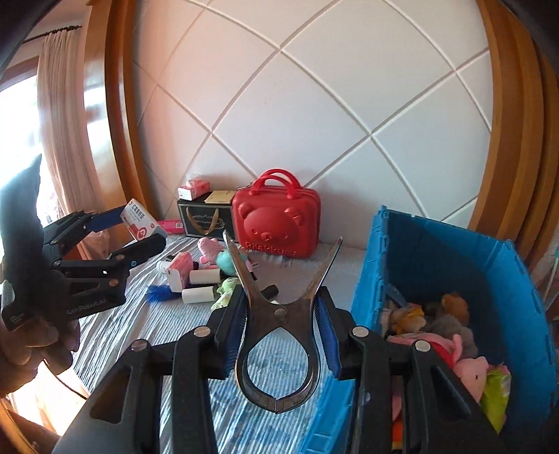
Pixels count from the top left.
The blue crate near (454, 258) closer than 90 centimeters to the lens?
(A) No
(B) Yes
B
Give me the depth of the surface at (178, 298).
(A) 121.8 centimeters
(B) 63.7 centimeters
B
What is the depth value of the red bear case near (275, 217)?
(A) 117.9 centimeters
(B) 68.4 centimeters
B
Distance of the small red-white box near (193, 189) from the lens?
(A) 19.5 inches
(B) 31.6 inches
B
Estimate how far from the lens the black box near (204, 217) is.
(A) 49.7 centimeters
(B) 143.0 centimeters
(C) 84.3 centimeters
C
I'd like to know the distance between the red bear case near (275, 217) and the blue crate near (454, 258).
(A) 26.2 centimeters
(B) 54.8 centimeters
B
